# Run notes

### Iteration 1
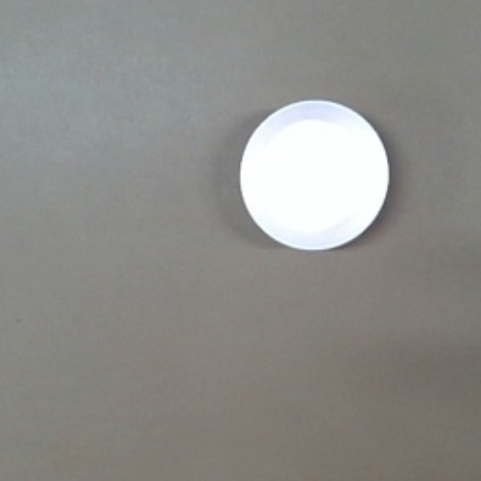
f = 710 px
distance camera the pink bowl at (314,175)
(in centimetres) 61.1 centimetres

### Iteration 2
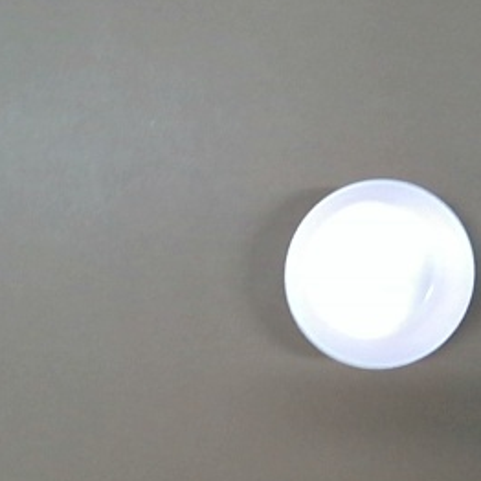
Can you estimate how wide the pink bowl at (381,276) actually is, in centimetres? 12.3 centimetres
